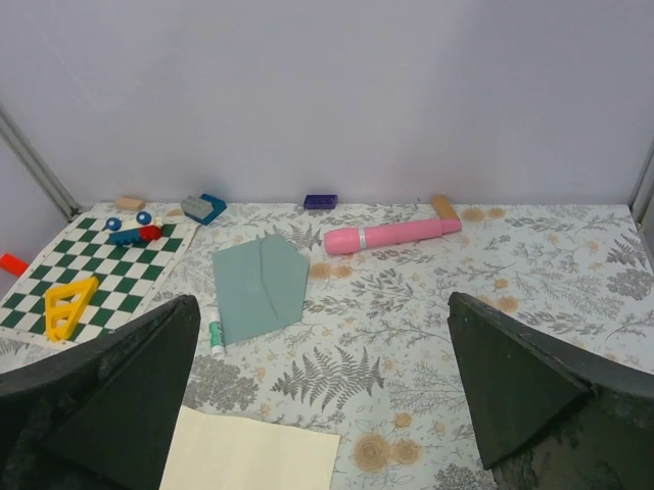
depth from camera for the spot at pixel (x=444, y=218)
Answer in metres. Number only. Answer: 0.762
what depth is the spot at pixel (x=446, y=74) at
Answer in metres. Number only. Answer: 0.659
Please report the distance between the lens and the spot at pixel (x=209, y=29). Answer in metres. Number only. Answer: 0.683
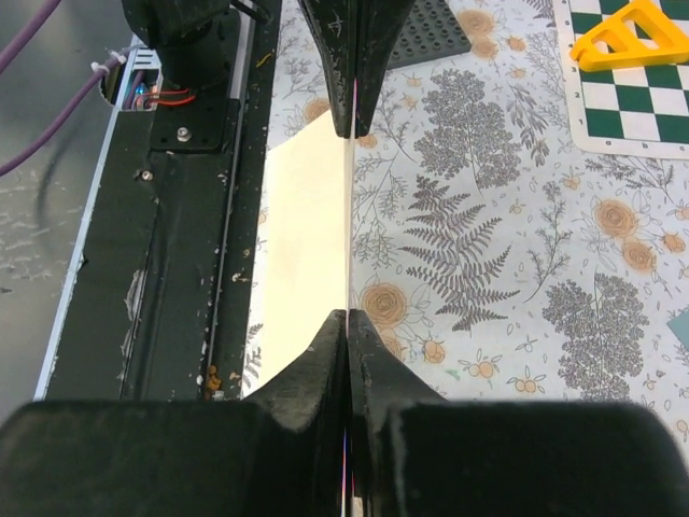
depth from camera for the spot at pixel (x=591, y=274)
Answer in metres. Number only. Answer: 0.410
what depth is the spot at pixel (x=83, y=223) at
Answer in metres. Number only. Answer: 0.426
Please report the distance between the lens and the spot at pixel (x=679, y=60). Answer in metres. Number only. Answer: 0.511
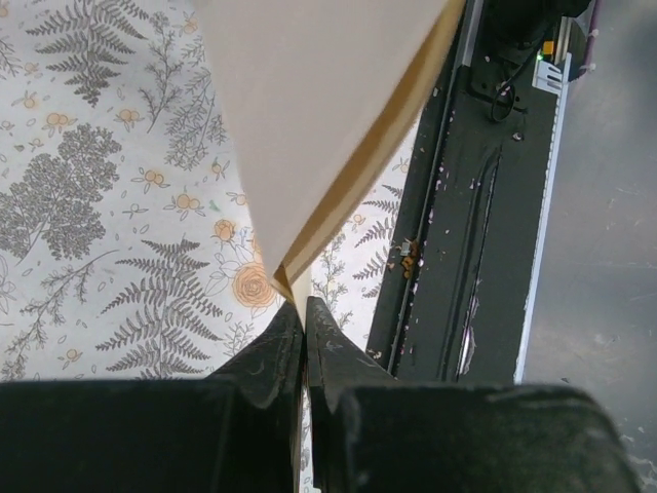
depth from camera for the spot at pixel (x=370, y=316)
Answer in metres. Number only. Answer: 0.414
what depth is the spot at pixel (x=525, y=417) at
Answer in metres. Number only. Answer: 0.032
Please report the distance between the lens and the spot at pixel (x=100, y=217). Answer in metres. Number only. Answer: 0.371
